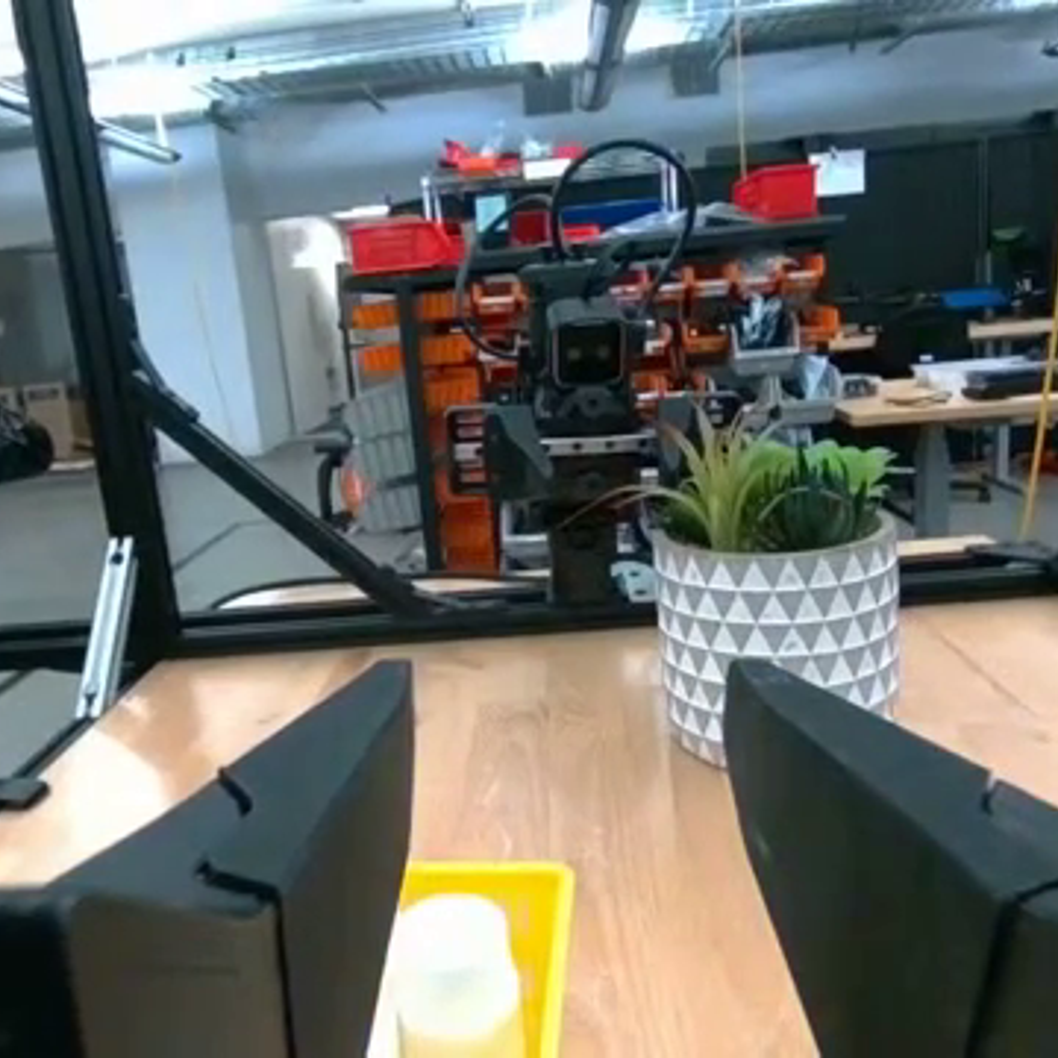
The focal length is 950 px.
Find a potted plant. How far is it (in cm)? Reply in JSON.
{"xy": [774, 533], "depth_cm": 49.2}
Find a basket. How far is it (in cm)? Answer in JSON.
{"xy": [524, 886], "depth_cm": 38.5}
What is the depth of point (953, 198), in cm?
341.7
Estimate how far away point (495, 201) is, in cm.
215.0
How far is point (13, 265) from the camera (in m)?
4.944
